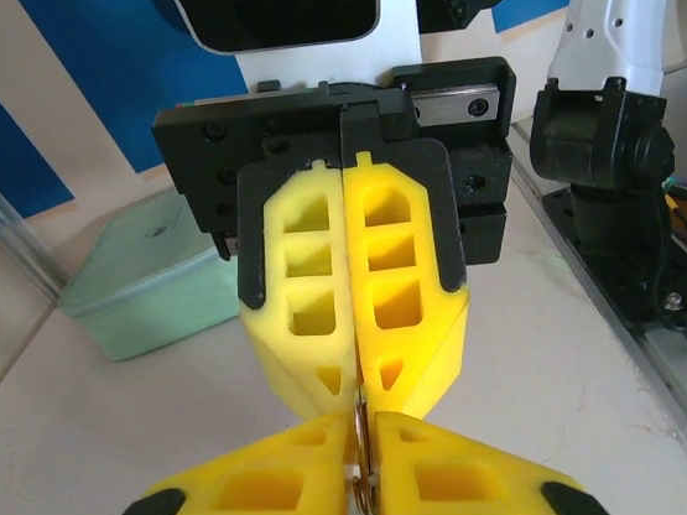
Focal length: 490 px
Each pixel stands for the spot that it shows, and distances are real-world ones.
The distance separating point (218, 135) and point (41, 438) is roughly 52.9 cm.
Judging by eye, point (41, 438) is 51.8 cm from the camera.
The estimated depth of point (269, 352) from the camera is 10.3 cm.
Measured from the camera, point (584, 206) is 38.0 cm away.
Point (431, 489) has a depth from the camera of 7.3 cm.
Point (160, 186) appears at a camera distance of 73.9 cm.
